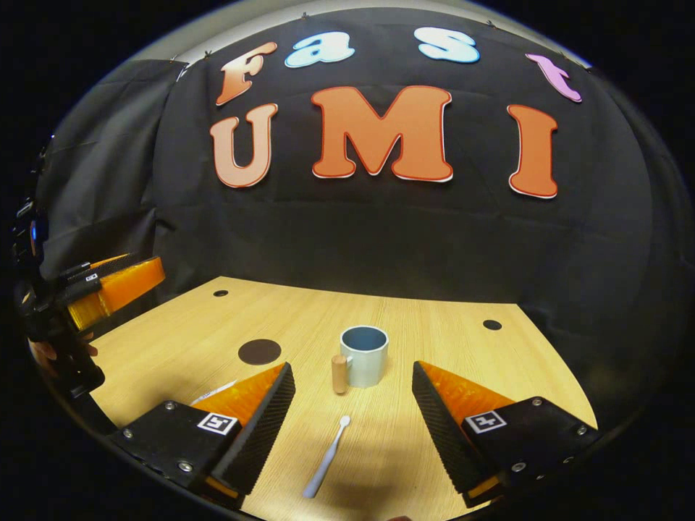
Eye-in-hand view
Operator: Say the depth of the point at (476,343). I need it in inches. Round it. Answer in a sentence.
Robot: The estimated depth of the point at (476,343) from the camera is 16 inches.
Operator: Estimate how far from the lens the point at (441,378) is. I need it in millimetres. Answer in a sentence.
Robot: From the lens, the point at (441,378) is about 108 millimetres away.
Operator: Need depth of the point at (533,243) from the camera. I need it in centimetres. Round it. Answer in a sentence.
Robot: From the viewpoint of this photo, the point at (533,243) is 48 centimetres away.
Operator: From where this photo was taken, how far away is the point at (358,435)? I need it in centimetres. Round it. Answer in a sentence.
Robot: Along the camera's viewing axis, the point at (358,435) is 20 centimetres out.
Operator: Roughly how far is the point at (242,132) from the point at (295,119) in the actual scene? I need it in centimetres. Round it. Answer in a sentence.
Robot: The direct distance between the point at (242,132) and the point at (295,119) works out to 20 centimetres.
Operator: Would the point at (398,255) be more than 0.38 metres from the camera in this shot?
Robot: Yes.
